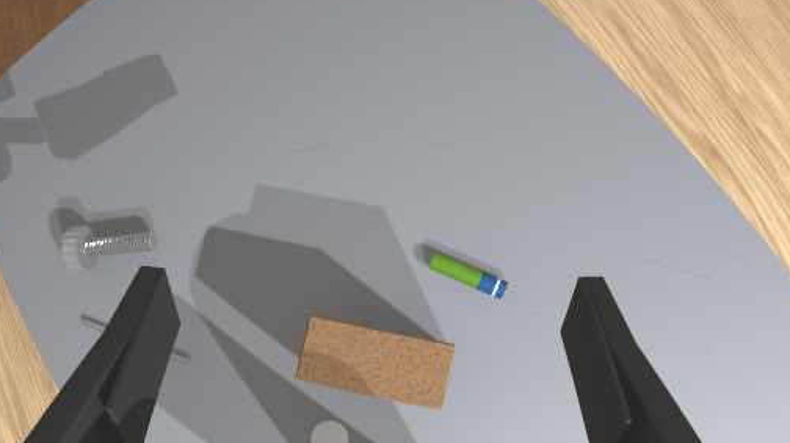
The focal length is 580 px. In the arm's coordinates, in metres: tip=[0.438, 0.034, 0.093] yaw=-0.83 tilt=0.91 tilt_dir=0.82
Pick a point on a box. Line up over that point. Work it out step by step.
Box: at (375, 362)
Where the gripper would land if lowered straight down: (396, 333)
Offset right in the picture ≈ -0.009 m
Offset up in the picture ≈ -0.012 m
Picture right, in the arm's axes = (cos(yaw), sin(yaw)) = (cos(-0.83), sin(-0.83)) = (0.675, -0.738)
Picture up, in the arm's axes = (-sin(yaw), cos(yaw)) = (0.738, 0.675)
Move = offset right × picture right + offset up × picture up = -0.009 × (0.675, -0.738) + (-0.012) × (0.738, 0.675) = (-0.015, -0.001) m
Target = tip + move = (0.438, 0.034) + (-0.015, -0.001) = (0.423, 0.033) m
Length of the move = √((-0.015)² + (-0.001)²) = 0.015 m
Lined up before moving (within 0.02 m)? 0.015 < 0.02, so yes
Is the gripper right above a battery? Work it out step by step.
Battery: at (467, 274)
Where the gripper would land if lowered straight down: (396, 333)
Offset right in the picture ≈ 0.035 m
Offset up in the picture ≈ 0.036 m
Picture right, in the arm's axes = (cos(yaw), sin(yaw)) = (cos(-0.83), sin(-0.83)) = (0.675, -0.738)
Picture up, in the arm's axes = (-sin(yaw), cos(yaw)) = (0.738, 0.675)
Move = offset right × picture right + offset up × picture up = 0.035 × (0.675, -0.738) + 0.036 × (0.738, 0.675) = (0.050, -0.002) m
Target = tip + move = (0.438, 0.034) + (0.050, -0.002) = (0.488, 0.032) m
Length of the move = √(0.050² + (-0.002)²) = 0.050 m
Lined up (within 0.02 m)? 0.050 ≥ 0.02, so no
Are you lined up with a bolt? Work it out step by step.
Bolt: at (90, 248)
Where the gripper would land if lowered straight down: (396, 333)
Offset right in the picture ≈ -0.189 m
Offset up in the picture ≈ 0.045 m
Picture right, in the arm's axes = (cos(yaw), sin(yaw)) = (cos(-0.83), sin(-0.83)) = (0.675, -0.738)
Picture up, in the arm's axes = (-sin(yaw), cos(yaw)) = (0.738, 0.675)
Move = offset right × picture right + offset up × picture up = -0.189 × (0.675, -0.738) + 0.045 × (0.738, 0.675) = (-0.094, 0.170) m
Target = tip + move = (0.438, 0.034) + (-0.094, 0.170) = (0.344, 0.204) m
Length of the move = √((-0.094)² + 0.170²) = 0.194 m
Lined up (within 0.02 m)? 0.194 ≥ 0.02, so no
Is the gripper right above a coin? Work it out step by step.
Coin: at (329, 439)
Where the gripper would land if lowered straight down: (396, 333)
Offset right in the picture ≈ -0.039 m
Offset up in the picture ≈ -0.056 m
Picture right, in the arm's axes = (cos(yaw), sin(yaw)) = (cos(-0.83), sin(-0.83)) = (0.675, -0.738)
Picture up, in the arm's axes = (-sin(yaw), cos(yaw)) = (0.738, 0.675)
Move = offset right × picture right + offset up × picture up = -0.039 × (0.675, -0.738) + (-0.056) × (0.738, 0.675) = (-0.068, -0.009) m
Target = tip + move = (0.438, 0.034) + (-0.068, -0.009) = (0.370, 0.025) m
Length of the move = √((-0.068)² + (-0.009)²) = 0.069 m
Lined up (within 0.02 m)? 0.069 ≥ 0.02, so no
